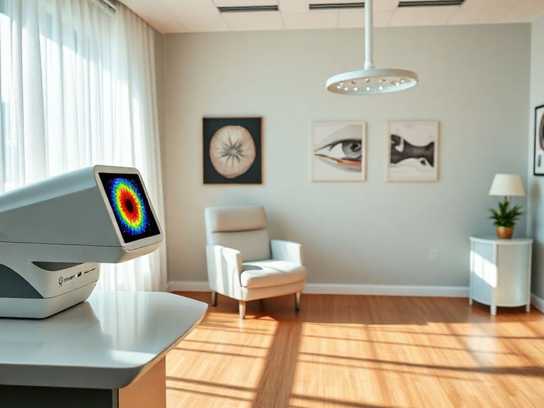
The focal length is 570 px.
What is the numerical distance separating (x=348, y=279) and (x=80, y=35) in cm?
318

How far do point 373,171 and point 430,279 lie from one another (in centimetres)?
115

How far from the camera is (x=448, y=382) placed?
10.4 ft

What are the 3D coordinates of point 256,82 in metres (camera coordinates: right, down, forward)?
(-0.14, -1.14, 5.38)

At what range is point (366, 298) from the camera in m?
5.27

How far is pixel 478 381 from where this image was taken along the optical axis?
317 cm

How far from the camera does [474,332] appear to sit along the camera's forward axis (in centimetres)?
418

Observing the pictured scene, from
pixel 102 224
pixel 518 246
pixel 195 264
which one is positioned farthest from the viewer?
pixel 195 264

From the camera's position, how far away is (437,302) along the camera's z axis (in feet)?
16.8

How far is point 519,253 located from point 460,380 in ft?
6.16

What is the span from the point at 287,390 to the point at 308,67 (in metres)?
3.22

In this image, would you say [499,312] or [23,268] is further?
[499,312]

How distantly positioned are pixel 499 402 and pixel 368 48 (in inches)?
85.1

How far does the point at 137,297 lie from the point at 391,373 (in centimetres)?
200

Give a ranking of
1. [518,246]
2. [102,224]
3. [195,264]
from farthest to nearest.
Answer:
1. [195,264]
2. [518,246]
3. [102,224]

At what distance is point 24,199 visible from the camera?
146cm

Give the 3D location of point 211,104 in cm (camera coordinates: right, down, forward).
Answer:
(-58, -95, 543)

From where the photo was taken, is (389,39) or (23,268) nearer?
(23,268)

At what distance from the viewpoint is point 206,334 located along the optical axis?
13.4ft

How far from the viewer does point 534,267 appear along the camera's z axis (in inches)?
195

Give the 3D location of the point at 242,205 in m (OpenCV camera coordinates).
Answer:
(-0.28, 0.01, 5.46)

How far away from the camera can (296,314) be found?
4.68m
